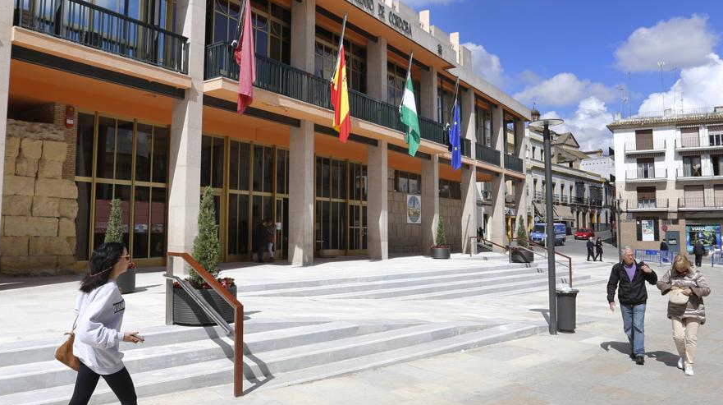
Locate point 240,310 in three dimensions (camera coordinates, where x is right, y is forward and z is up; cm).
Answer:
(-132, 583, -118)

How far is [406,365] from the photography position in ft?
24.0

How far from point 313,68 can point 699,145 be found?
46764 mm

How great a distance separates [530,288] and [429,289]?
15.7 ft

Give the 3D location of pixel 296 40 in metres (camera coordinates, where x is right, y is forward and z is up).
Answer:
(-2.12, 17.53, 5.35)

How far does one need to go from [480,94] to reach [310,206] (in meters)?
15.2

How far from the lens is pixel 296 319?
8.30 metres

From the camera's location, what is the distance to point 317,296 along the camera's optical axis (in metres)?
12.0

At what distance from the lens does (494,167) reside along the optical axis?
28681 mm

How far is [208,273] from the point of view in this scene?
7.08 metres

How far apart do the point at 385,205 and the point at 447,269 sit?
4.32m

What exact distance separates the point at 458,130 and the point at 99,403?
21.0 m

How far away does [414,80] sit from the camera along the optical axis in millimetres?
25316

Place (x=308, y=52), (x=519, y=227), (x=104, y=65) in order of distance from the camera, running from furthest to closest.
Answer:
(x=519, y=227) > (x=308, y=52) > (x=104, y=65)

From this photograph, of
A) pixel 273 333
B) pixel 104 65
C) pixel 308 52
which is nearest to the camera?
pixel 273 333

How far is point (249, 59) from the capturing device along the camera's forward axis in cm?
1395

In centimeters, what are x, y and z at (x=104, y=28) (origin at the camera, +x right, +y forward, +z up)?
(-616, 1292, 419)

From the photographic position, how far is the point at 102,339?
12.8ft

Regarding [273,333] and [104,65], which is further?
[104,65]

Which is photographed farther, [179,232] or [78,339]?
[179,232]

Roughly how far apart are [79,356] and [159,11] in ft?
41.8

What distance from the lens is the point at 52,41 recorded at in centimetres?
1120
